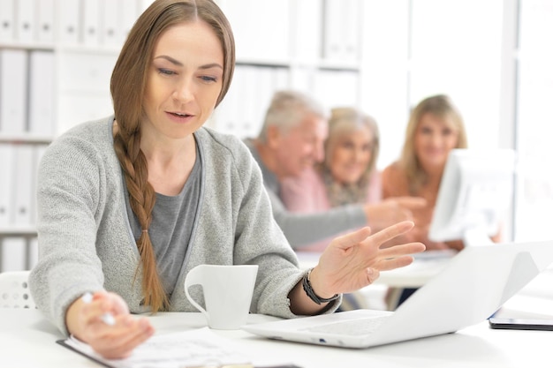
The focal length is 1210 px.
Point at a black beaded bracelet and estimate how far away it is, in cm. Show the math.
Location: (312, 291)
Edge pixels: (303, 279), (328, 302)
Span in pixels = √((328 - 303)² + (302 - 279)²) = 34 px
Physical span ≈ 6.1 cm
Distance = focal length × physical span / span in pixels = 1210 × 6.1 / 34 = 217.1 cm
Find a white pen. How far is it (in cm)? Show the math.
Location: (104, 316)
Edge pixels: (83, 294), (114, 324)
Span in pixels = √((114 - 83)² + (324 - 294)²) = 43 px
Physical span ≈ 6.1 cm
Distance = focal length × physical span / span in pixels = 1210 × 6.1 / 43 = 171.7 cm
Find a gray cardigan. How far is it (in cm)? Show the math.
Location: (111, 244)
Edge pixels: (40, 217), (284, 236)
Span in pixels = √((284 - 40)² + (236 - 217)²) = 245 px
Physical span ≈ 45.2 cm
Distance = focal length × physical span / span in pixels = 1210 × 45.2 / 245 = 223.2 cm
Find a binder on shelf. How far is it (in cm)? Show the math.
Location: (41, 93)
Edge pixels: (41, 50), (41, 135)
Span in pixels = 135 - 50 = 85 px
Physical span ≈ 32.9 cm
Distance = focal length × physical span / span in pixels = 1210 × 32.9 / 85 = 468.3 cm
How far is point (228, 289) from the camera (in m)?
2.03
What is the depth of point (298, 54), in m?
5.17
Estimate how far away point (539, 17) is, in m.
5.35
